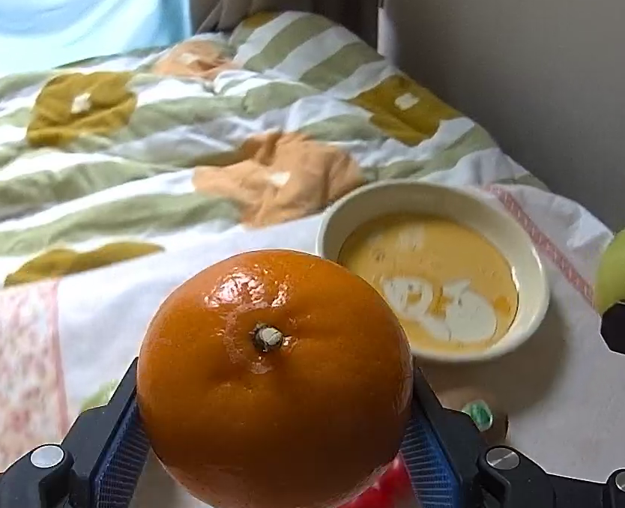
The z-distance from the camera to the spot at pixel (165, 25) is 51.7 inches.
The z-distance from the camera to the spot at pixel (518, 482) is 2.7 inches.
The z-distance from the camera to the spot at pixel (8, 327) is 12.5 inches.
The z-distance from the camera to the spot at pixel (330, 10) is 52.5 inches.
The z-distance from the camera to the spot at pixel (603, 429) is 11.5 inches.
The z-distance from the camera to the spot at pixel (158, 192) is 27.8 inches.
